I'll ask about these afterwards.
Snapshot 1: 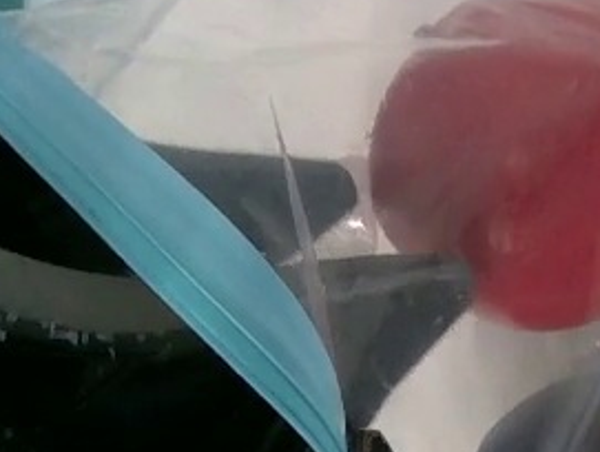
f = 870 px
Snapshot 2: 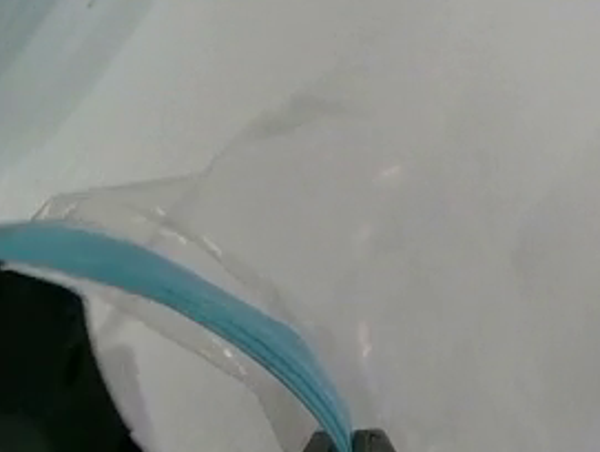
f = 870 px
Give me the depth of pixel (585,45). 363 mm
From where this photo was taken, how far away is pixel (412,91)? 373 mm
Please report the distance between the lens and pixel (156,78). 398 mm
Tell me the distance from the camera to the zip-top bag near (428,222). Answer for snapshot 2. 356 mm
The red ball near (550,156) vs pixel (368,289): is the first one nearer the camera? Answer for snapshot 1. no
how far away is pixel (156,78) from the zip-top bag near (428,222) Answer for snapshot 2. 138 mm
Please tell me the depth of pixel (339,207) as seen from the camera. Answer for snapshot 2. 340 mm
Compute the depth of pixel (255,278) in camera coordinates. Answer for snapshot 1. 131 mm
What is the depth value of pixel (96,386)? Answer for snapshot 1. 131 mm
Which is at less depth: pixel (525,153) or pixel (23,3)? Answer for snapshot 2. pixel (525,153)
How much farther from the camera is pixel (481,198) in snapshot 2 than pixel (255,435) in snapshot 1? 211 mm
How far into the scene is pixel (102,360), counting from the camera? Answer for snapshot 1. 130 mm
